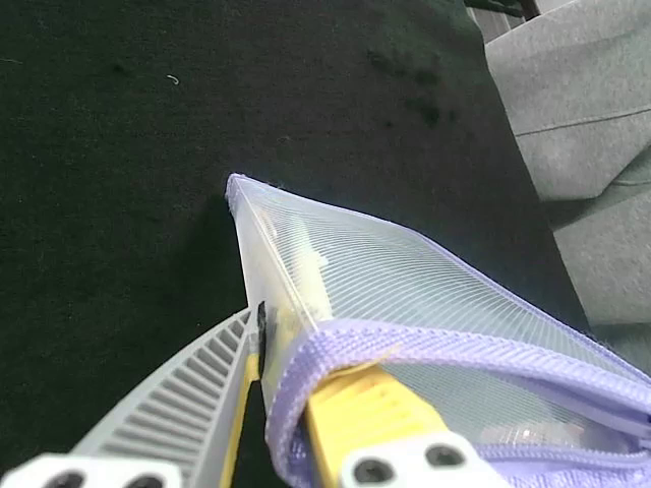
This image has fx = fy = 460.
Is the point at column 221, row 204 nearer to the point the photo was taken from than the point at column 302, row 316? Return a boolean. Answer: False
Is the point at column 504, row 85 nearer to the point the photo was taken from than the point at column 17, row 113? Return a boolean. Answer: False
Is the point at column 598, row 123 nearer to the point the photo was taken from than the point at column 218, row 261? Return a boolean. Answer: False
